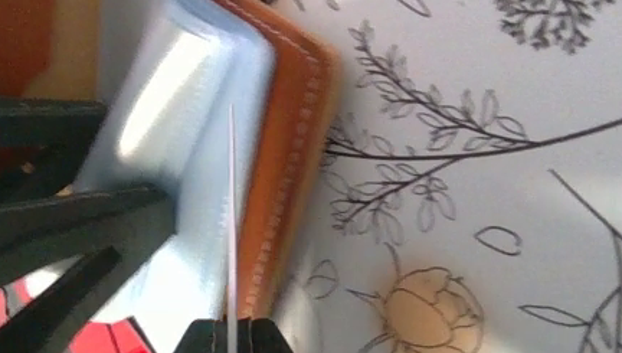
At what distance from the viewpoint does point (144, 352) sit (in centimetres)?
18.5

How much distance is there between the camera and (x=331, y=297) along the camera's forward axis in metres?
0.124

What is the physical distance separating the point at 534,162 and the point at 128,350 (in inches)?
5.77

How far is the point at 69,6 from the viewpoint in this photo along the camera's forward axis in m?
0.153

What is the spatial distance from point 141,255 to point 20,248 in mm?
36

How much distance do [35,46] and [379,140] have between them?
0.101m

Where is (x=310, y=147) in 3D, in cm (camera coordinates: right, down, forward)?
(-0.1, -0.5, 11.2)

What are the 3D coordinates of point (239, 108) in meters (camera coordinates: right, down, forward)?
(-0.014, -0.013, 0.118)

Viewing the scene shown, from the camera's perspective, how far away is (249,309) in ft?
0.420

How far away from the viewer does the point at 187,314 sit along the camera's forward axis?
0.153m

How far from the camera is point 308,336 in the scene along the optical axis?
131 mm

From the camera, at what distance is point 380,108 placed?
10.6 cm

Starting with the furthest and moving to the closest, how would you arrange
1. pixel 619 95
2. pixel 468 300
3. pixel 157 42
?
pixel 157 42, pixel 468 300, pixel 619 95

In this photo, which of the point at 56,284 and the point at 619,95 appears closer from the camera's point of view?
the point at 619,95

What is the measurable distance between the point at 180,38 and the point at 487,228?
0.213 feet

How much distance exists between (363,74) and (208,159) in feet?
0.137

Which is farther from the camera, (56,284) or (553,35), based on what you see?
(56,284)

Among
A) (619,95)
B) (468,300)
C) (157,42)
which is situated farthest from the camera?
(157,42)

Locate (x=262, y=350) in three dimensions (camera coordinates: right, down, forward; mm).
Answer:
(-6, 22, 80)

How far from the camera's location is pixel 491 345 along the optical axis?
0.100m

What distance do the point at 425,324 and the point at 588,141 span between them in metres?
0.042

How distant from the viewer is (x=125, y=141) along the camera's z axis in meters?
0.136

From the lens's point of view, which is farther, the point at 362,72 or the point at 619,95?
the point at 362,72
